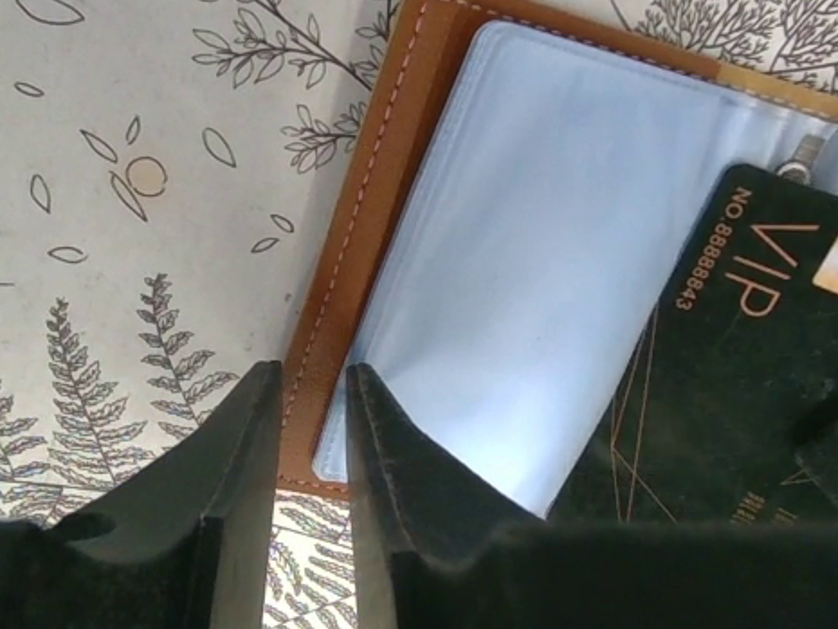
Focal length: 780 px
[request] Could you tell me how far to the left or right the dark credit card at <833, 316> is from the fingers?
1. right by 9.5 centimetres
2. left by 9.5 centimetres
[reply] 1
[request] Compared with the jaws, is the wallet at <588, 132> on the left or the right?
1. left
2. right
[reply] 2
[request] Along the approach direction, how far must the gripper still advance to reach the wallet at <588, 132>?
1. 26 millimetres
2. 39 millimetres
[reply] 1
